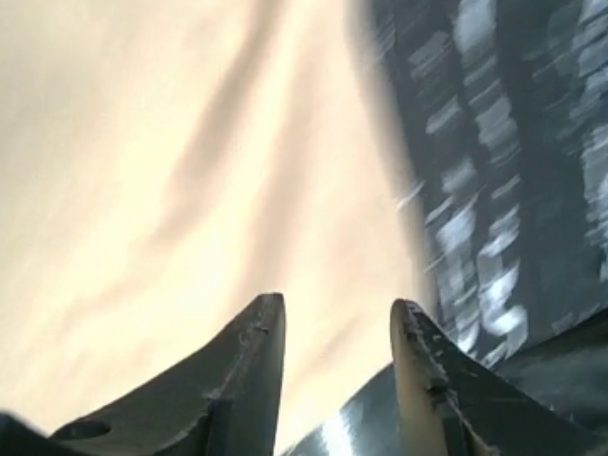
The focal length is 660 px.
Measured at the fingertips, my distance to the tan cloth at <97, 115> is 11 centimetres.
